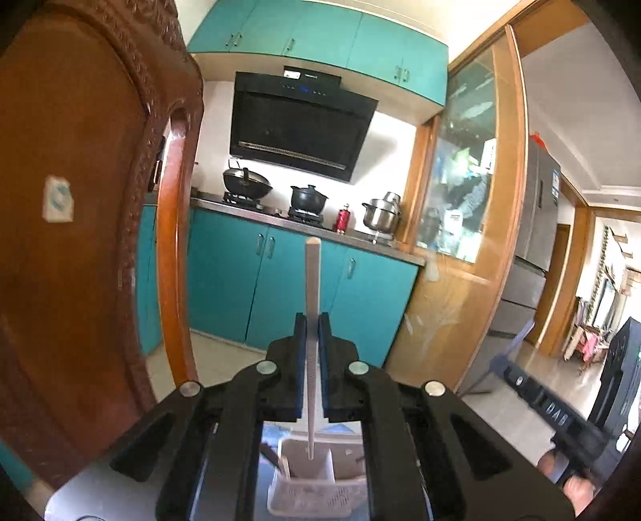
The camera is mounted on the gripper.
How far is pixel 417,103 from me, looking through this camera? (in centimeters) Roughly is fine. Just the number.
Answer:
132
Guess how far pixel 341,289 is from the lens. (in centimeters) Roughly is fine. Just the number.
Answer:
131
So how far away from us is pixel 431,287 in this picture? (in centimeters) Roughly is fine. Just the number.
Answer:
117
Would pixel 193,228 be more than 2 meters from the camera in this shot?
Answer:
No.
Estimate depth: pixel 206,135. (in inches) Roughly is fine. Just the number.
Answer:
63
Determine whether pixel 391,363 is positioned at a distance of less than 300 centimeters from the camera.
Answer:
Yes.
